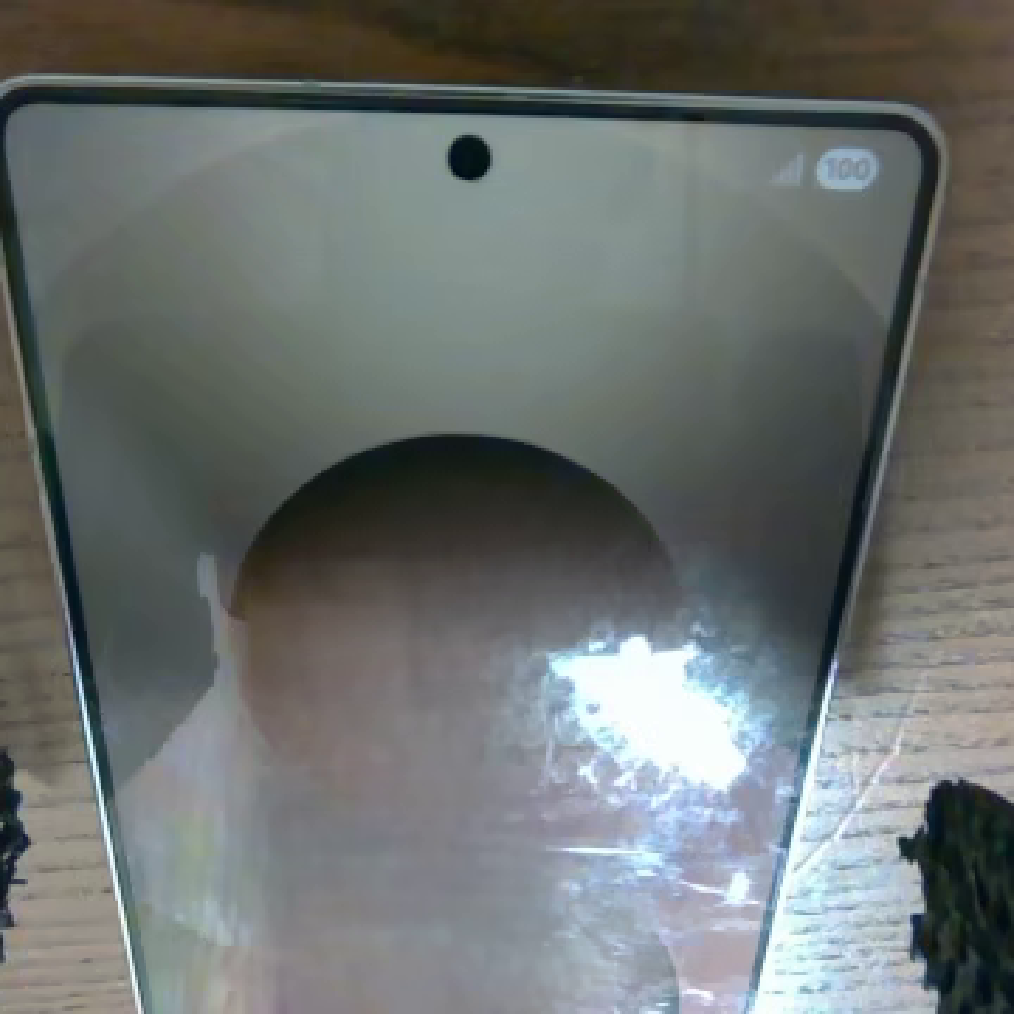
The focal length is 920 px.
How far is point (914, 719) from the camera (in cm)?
10.9
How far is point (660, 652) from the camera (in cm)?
10.2
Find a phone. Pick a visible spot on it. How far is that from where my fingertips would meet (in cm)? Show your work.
Where the fingertips would meet: pixel (477, 832), depth ≈ 9.5 cm
Phone: pixel (463, 339), depth ≈ 8.8 cm
Forward = object depth - fingertip depth = 8.8 - 9.5 = -0.7 cm
Right of the fingertips ≈ -0.1 cm
Down from the fingertips ≈ -5.0 cm
Straight-line distance = √(forward² + right² + down²) = √((-0.7)² + (-0.1)² + (-5.0)²) = 5.0 cm
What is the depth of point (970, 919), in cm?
8.7
